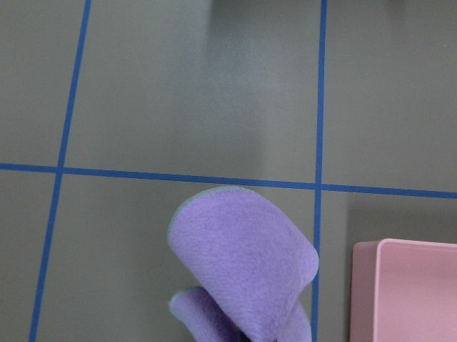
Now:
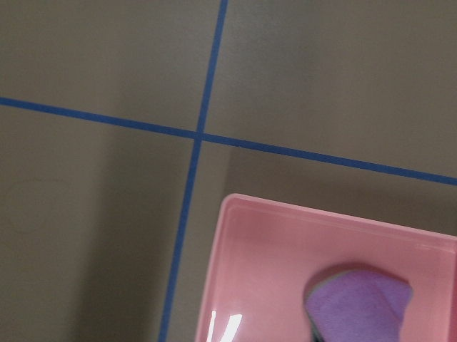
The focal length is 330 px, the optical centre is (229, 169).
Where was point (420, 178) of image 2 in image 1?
out of view
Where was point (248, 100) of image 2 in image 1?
[354, 151]
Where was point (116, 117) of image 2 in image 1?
[247, 178]
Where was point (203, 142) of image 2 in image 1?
[322, 192]
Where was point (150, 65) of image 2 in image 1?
[268, 131]
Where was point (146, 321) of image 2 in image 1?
out of view
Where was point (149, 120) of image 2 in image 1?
[274, 178]
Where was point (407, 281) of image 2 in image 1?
out of view
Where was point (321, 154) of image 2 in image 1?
[423, 192]
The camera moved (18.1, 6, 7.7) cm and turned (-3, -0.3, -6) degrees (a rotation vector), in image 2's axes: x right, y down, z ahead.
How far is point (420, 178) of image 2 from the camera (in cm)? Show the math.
Same point in image 1: out of view, so can't triangulate
Depth by eye ≈ 44.5 cm
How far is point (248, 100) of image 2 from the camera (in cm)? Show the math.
Same point in image 1: (354, 151)
Lens distortion: small
Without the rotation = (354, 151) rotated by (3, 0.3, 6) degrees = (358, 147)
Shift in x = 358 - 248 = 110 px
Pixels from centre = 358 - 229 = 129 px
Depth = (focal length · move right - pixels from centre · move ahead) / shift = (330 · 18.1 - 129 · 7.7) / 110 = (5973 - 993.3) / 110 = 4979.7 / 110 = 45.3 cm
